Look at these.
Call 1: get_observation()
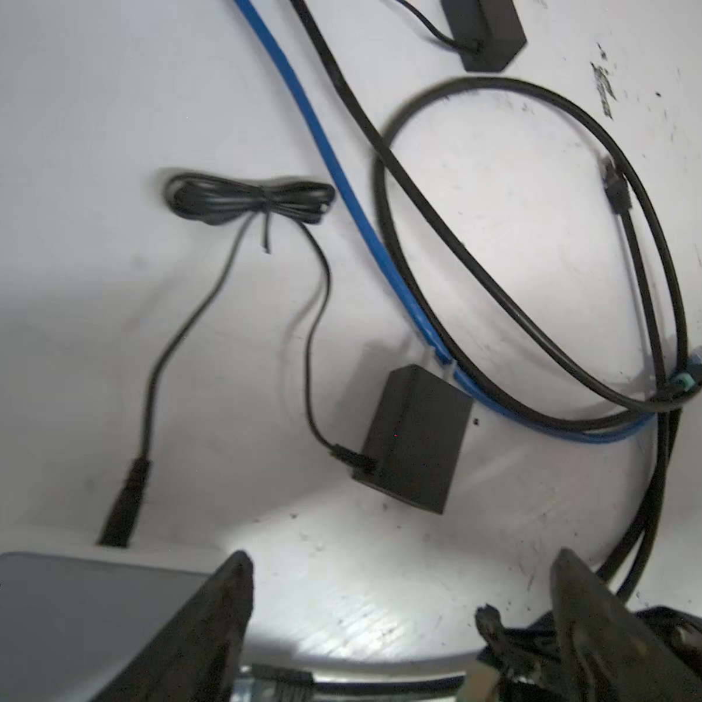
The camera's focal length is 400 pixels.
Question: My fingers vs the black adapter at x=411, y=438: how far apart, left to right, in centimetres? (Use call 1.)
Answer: 0.7 centimeters to the right

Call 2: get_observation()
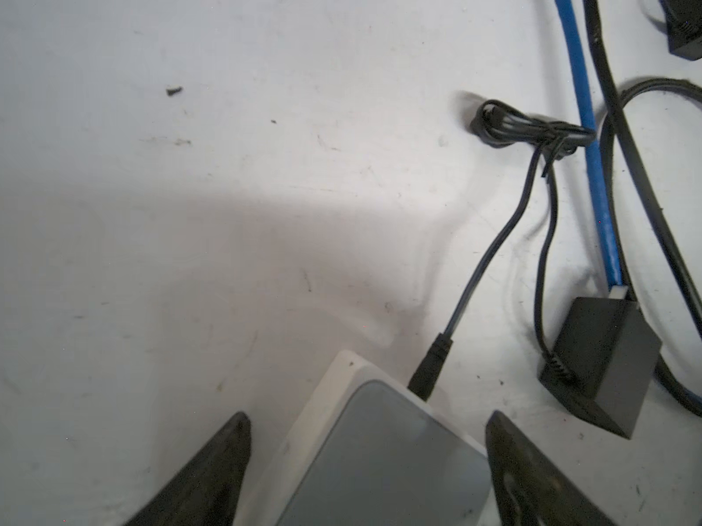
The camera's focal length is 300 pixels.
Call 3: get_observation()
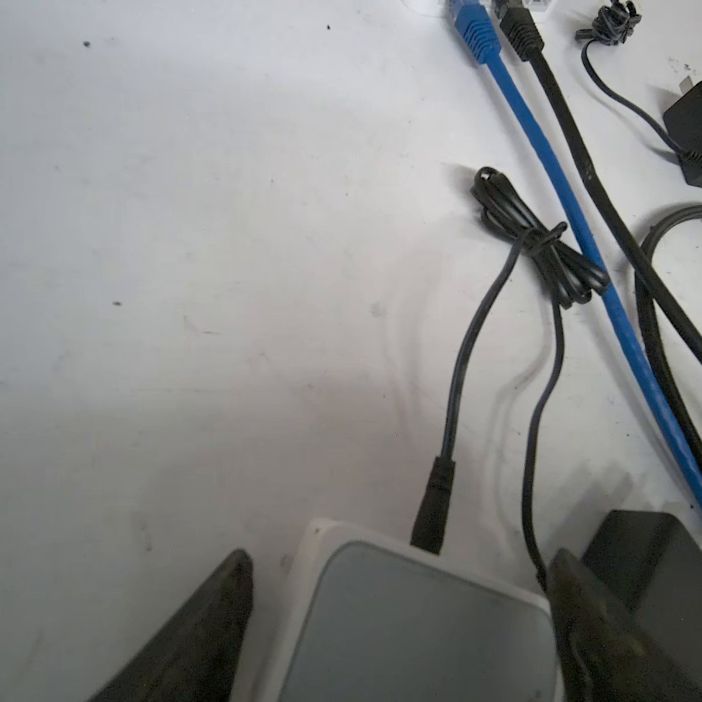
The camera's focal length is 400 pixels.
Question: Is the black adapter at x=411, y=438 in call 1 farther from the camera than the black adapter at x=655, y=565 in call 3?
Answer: Yep

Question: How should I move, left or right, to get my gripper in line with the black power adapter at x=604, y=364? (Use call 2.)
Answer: Right

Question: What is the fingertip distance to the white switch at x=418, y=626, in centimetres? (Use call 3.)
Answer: About 1.3 centimeters

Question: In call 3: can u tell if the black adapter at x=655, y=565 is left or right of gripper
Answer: Right

